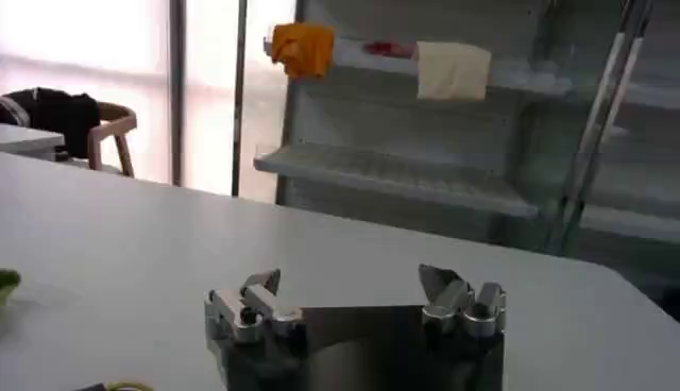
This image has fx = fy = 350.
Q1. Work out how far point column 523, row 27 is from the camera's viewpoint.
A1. 1.27 m.

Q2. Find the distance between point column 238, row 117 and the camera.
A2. 1.03 m.

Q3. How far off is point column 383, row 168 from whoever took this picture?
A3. 1.26 m.

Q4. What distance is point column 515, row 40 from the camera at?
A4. 1.29 m.

